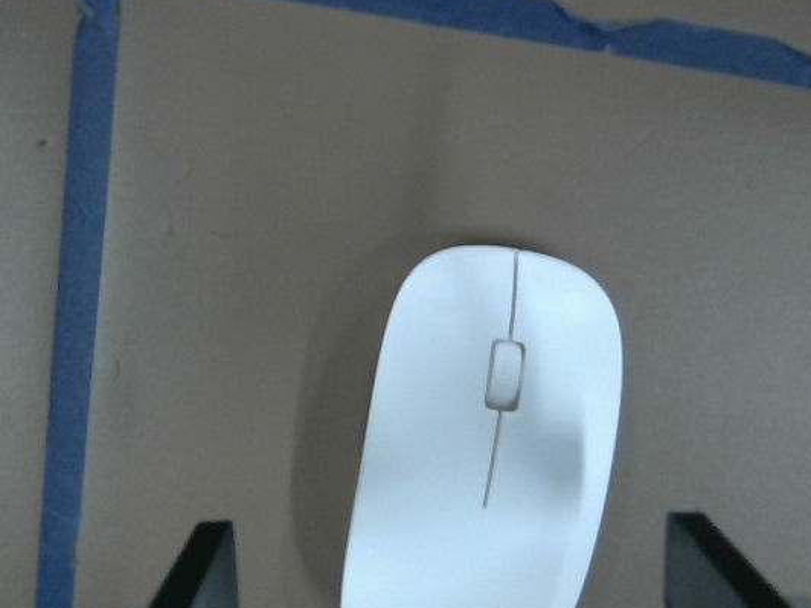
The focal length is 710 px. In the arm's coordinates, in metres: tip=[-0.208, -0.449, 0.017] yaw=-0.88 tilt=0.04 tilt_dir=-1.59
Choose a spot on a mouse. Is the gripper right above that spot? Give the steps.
Mouse: pixel (490, 438)
Going straight down, the gripper lands at: (443, 522)
Error right in the image ≈ 0.012 m
Error up in the image ≈ 0.020 m
Image right, in the arm's axes = (cos(yaw), sin(yaw)) = (cos(-0.88), sin(-0.88)) = (0.637, -0.771)
Image up, in the arm's axes = (-sin(yaw), cos(yaw)) = (0.771, 0.637)
Move = error right × image right + error up × image up = 0.012 × (0.637, -0.771) + 0.020 × (0.771, 0.637) = (0.023, 0.003) m
New position = tip + move = (-0.208, -0.449) + (0.023, 0.003) = (-0.185, -0.446) m
Length of the move = √(0.023² + 0.003²) = 0.023 m
Lined up (within 0.02 m)? 0.023 ≥ 0.02, so no
